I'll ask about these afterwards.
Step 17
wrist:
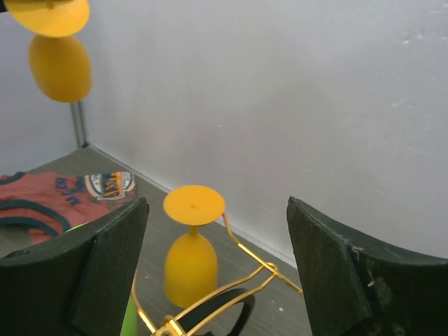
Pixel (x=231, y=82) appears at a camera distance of 20 inches.
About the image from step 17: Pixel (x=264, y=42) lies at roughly 18 inches from the camera.
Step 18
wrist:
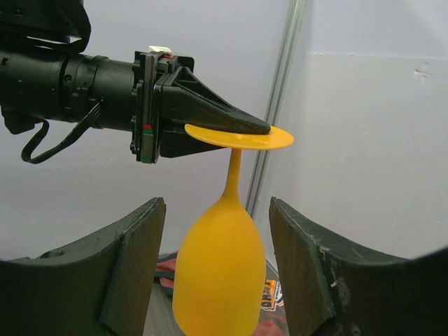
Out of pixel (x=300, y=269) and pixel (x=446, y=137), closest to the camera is pixel (x=300, y=269).
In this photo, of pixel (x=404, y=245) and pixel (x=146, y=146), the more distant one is pixel (x=404, y=245).
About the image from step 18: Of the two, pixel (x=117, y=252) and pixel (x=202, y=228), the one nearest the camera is pixel (x=117, y=252).
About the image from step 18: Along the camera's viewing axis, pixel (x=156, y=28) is 25 inches out.
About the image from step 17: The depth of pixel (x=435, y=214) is 17 inches.
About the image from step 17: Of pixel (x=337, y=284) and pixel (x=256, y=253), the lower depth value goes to pixel (x=337, y=284).
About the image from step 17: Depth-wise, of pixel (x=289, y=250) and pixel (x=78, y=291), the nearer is pixel (x=78, y=291).
